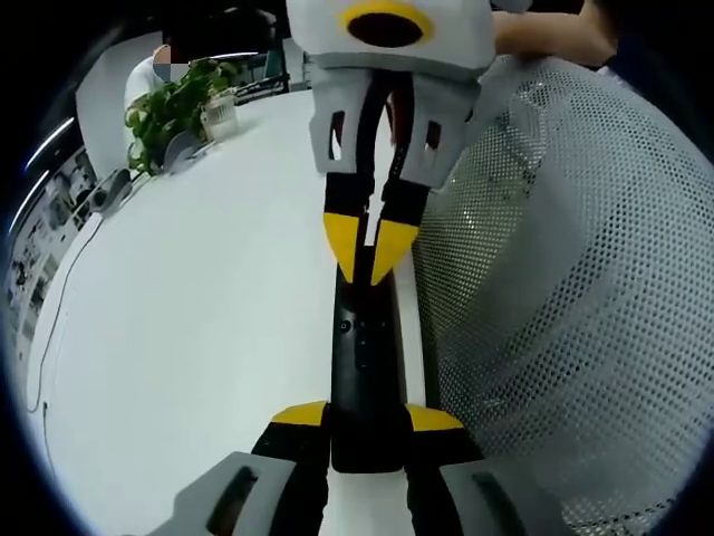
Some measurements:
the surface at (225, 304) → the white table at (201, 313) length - 26 millimetres
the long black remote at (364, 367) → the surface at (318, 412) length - 47 millimetres
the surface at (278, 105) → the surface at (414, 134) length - 985 millimetres
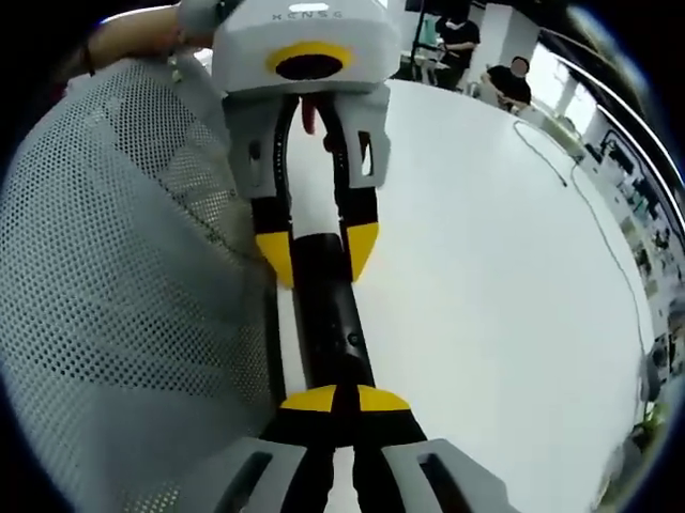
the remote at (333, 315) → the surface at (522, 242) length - 243 millimetres
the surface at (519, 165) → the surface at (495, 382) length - 422 millimetres
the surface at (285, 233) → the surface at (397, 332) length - 104 millimetres
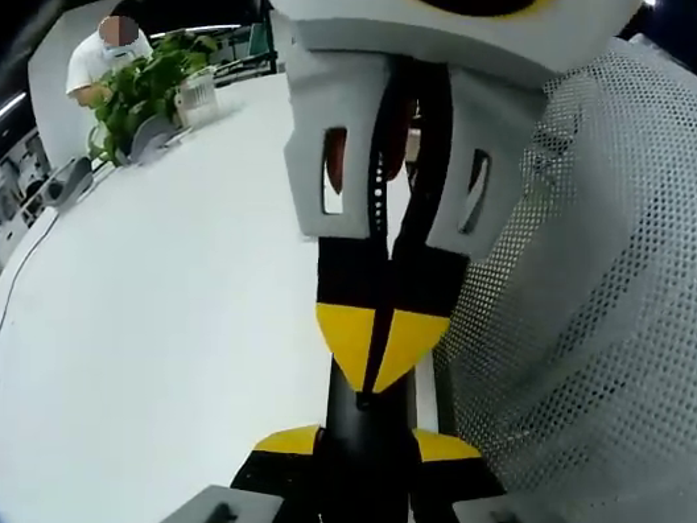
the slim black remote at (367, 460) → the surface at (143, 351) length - 169 millimetres
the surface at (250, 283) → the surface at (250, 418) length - 95 millimetres
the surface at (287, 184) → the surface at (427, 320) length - 234 millimetres
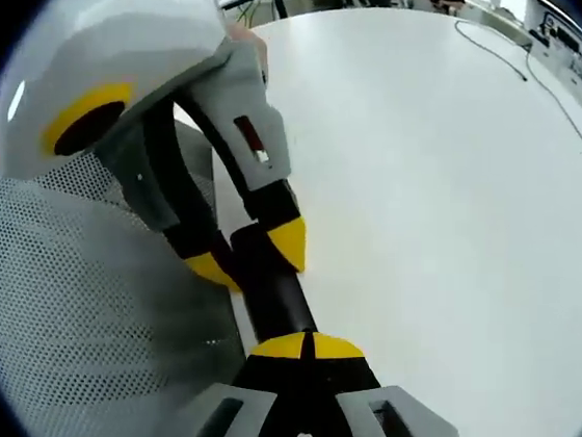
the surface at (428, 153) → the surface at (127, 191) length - 228 millimetres
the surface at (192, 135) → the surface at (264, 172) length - 174 millimetres
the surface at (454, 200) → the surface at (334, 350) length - 149 millimetres
